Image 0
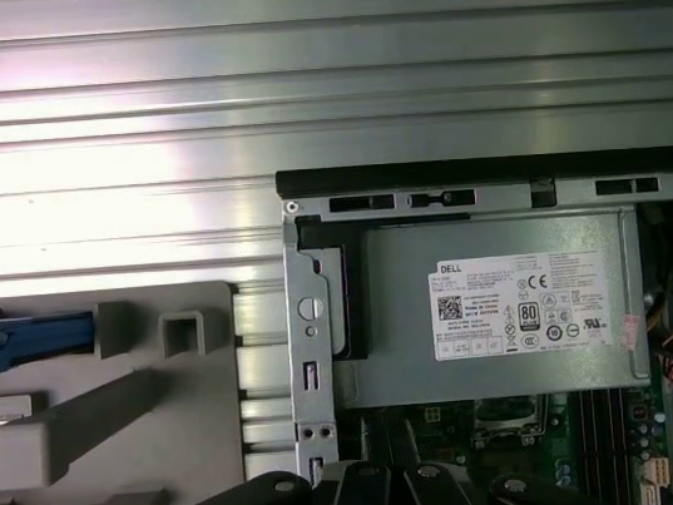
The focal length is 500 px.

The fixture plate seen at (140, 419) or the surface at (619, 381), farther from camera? The fixture plate seen at (140, 419).
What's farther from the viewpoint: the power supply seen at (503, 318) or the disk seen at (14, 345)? The disk.
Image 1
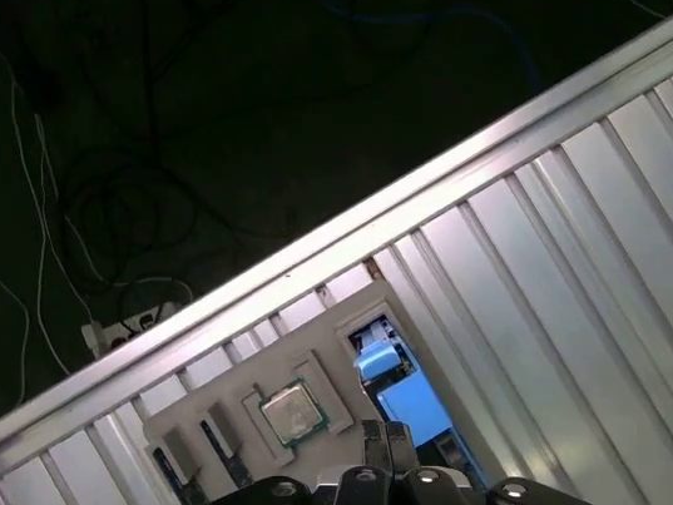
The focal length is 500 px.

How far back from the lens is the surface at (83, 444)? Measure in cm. ~36.9 cm.
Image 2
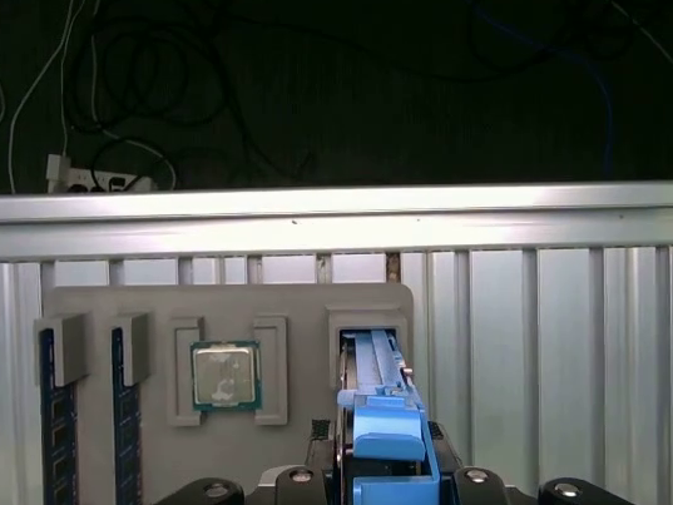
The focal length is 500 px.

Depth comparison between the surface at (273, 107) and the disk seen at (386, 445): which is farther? The surface at (273, 107).
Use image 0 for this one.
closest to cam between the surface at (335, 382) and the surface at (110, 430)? The surface at (335, 382).
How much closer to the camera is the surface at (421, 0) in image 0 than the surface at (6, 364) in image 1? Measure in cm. 87.5 cm.
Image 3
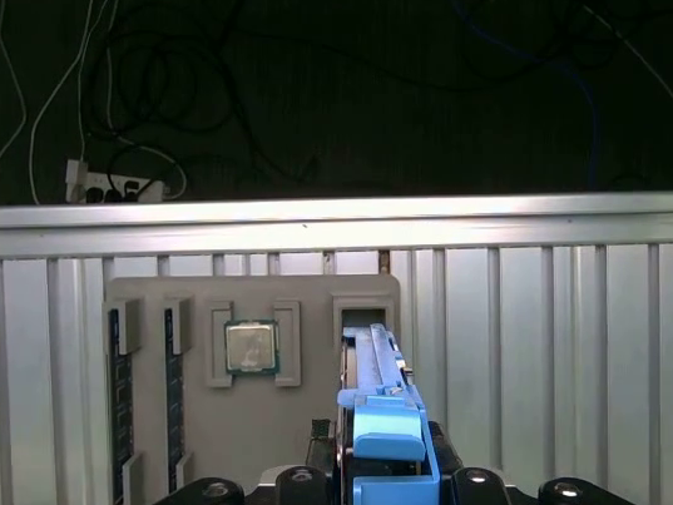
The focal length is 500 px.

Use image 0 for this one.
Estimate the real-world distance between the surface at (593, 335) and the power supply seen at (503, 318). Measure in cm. ~4.0 cm.
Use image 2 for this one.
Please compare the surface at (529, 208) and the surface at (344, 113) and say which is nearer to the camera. The surface at (529, 208).
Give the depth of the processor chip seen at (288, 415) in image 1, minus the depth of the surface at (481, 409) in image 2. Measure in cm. 5.2 cm.
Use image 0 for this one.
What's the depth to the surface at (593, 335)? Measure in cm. ~21.1 cm.
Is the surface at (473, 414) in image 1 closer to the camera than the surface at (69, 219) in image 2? No.
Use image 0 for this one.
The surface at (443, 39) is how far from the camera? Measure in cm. ~38.0 cm.
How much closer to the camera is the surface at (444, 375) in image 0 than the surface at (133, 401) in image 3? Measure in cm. 14.0 cm.
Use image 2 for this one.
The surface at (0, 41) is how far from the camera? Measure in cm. ~113.7 cm.
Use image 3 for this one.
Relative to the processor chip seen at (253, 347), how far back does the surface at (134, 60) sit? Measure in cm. ~85.7 cm.
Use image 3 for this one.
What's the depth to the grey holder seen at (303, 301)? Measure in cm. ~35.1 cm.
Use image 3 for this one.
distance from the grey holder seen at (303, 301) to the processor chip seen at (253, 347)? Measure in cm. ~4.7 cm.
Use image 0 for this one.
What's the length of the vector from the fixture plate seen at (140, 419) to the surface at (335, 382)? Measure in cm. ~22.3 cm.
